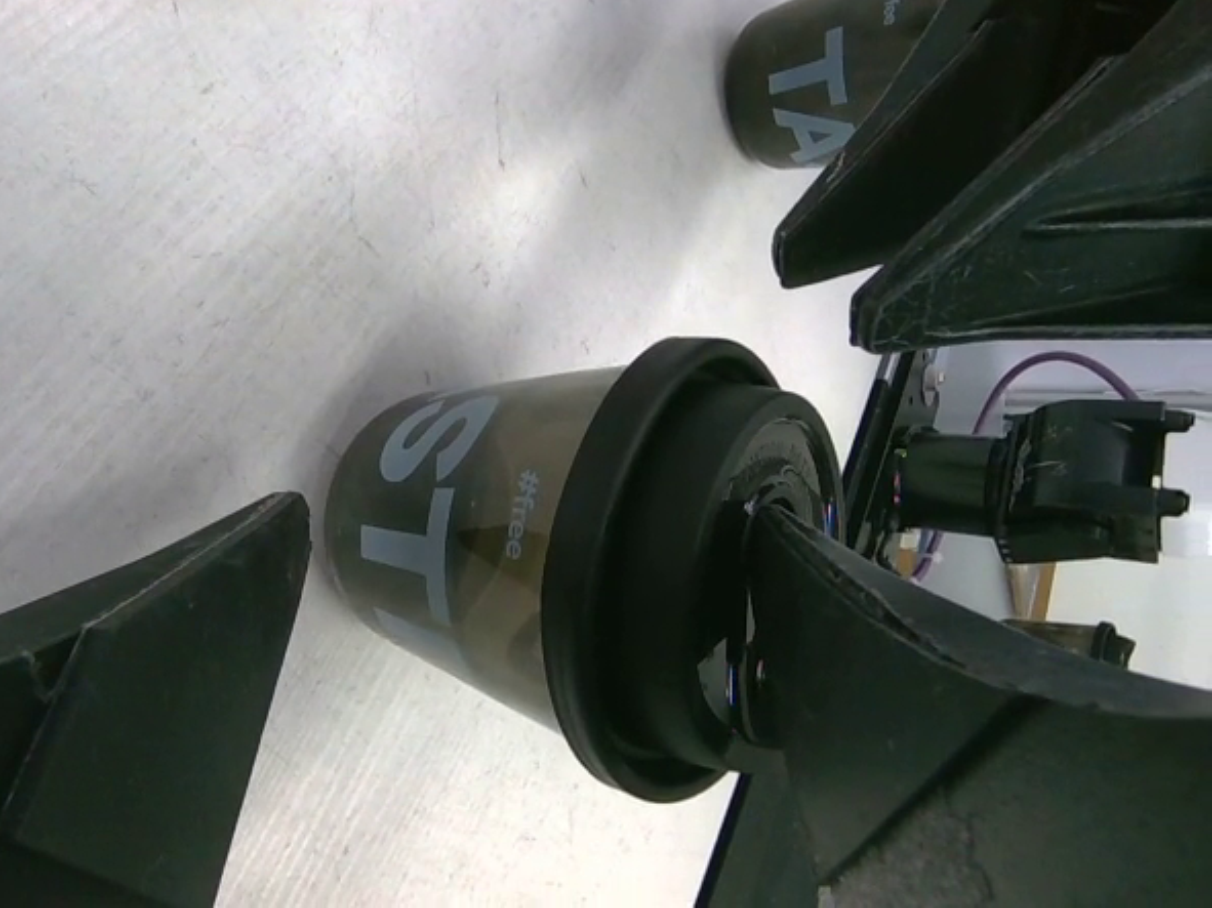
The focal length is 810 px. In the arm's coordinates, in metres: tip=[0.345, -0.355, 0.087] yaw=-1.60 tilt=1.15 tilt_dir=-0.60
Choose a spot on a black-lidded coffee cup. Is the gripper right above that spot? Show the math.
Black-lidded coffee cup: pixel (530, 533)
Where the gripper would land: (524, 518)
Offset right in the picture ≈ -0.007 m
Offset up in the picture ≈ -0.001 m
Picture right, in the arm's axes = (cos(yaw), sin(yaw)) = (cos(-1.60), sin(-1.60)) = (-0.029, -1.000)
Picture up, in the arm's axes = (-sin(yaw), cos(yaw)) = (1.000, -0.029)
Move = offset right · picture right + offset up · picture up = -0.007 · (-0.029, -1.000) + (-0.001) · (1.000, -0.029) = (-0.001, 0.007) m
New position = tip + move = (0.345, -0.355) + (-0.001, 0.007) = (0.344, -0.348) m
Length of the move = √((-0.001)² + 0.007²) = 0.007 m
Lined up (within 0.02 m)? 0.007 < 0.02, so yes
